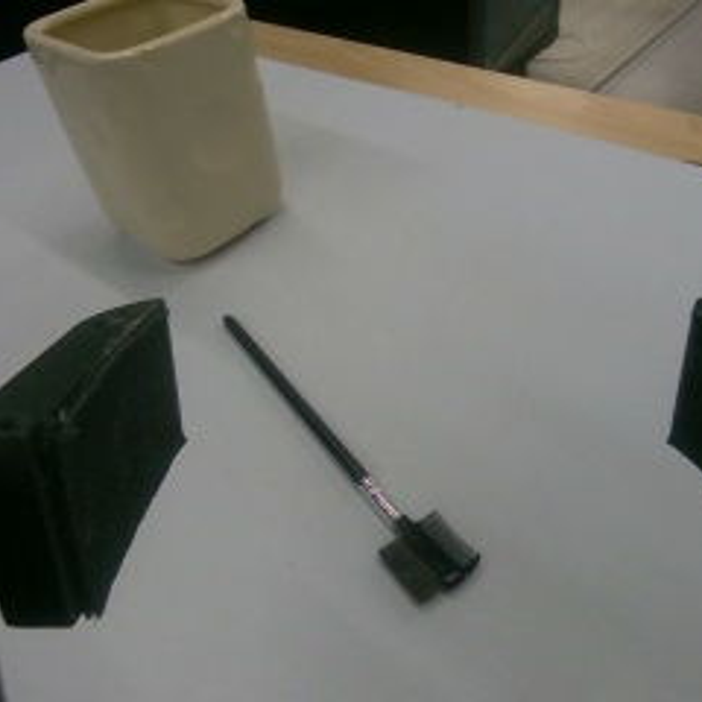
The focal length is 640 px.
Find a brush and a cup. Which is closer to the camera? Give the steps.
Brush: at (428, 557), depth ≈ 20.6 cm
Cup: at (144, 62), depth ≈ 25.6 cm
Depths: 20.6 < 25.6
Closer: brush
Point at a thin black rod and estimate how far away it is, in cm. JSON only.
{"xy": [320, 431], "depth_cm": 24.5}
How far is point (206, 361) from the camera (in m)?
0.283
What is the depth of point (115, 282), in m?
0.327
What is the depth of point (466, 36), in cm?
156.2
